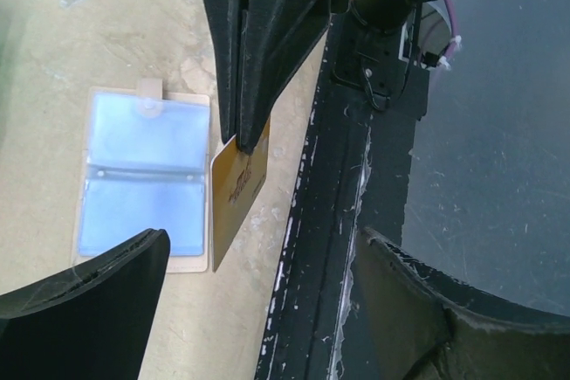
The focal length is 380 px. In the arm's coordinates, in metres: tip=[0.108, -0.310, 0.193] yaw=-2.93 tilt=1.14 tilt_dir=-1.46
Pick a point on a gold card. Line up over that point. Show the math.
Gold card: pixel (239, 169)
Going straight down, the gripper lands at: (221, 265)
Error right in the picture ~ -0.008 m (as if seen from straight overhead; perspective puts the point's pixel right of the landing spot)
Error up in the picture ~ 0.030 m
Picture right, in the arm's axes = (cos(yaw), sin(yaw)) = (cos(-2.93), sin(-2.93)) = (-0.978, -0.210)
Picture up, in the arm's axes = (-sin(yaw), cos(yaw)) = (0.210, -0.978)
Move = error right * picture right + error up * picture up = -0.008 * (-0.978, -0.210) + 0.030 * (0.210, -0.978) = (0.014, -0.028) m
Goal = tip + move = (0.108, -0.310) + (0.014, -0.028) = (0.122, -0.338) m
Length of the move = sqrt(0.014**2 + (-0.028)**2) = 0.031 m
Lined up before moving (within 0.02 m)? 0.031 >= 0.02, so no
